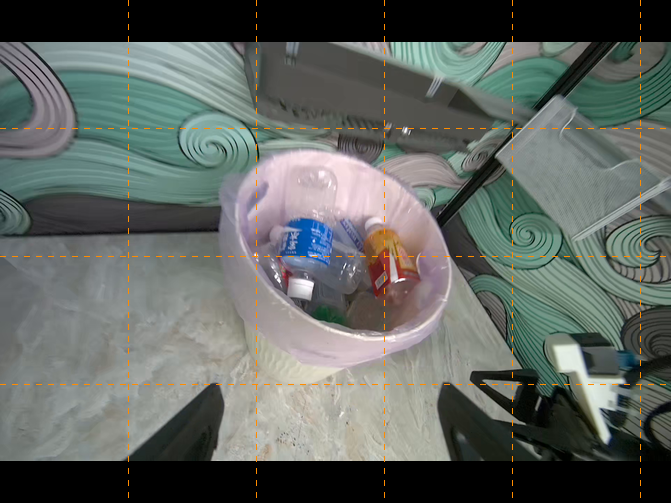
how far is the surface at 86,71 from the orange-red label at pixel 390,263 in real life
About 47.4 centimeters
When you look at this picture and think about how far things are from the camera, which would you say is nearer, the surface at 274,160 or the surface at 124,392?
The surface at 274,160
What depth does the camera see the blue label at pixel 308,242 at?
About 29.1 centimeters
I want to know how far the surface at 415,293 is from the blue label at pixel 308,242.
About 14.7 centimeters
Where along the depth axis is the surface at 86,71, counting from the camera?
About 31.4 centimeters
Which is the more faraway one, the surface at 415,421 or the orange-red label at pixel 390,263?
The surface at 415,421
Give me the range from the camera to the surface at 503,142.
About 67.3 centimeters
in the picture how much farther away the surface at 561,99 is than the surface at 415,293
About 22.7 centimeters
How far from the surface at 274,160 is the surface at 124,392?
About 39.7 centimeters
